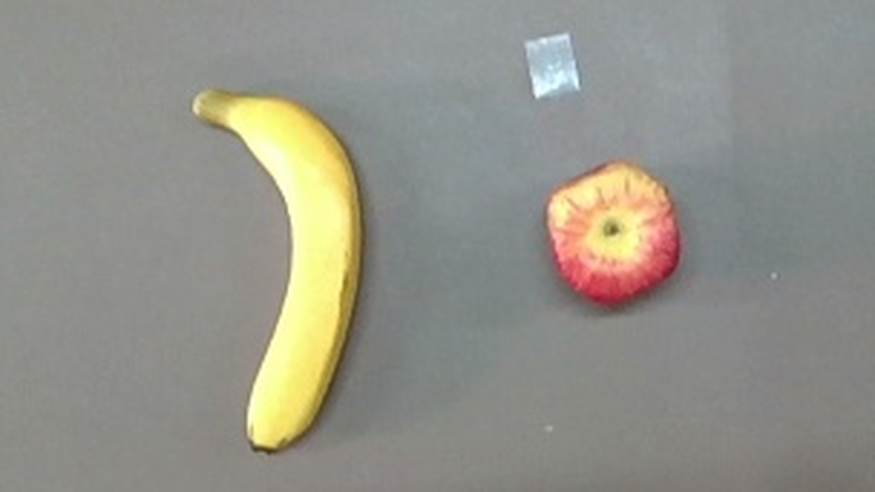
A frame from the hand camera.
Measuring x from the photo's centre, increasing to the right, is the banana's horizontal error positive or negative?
negative
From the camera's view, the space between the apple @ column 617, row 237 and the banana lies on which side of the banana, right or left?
right
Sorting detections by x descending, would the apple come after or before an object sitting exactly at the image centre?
before
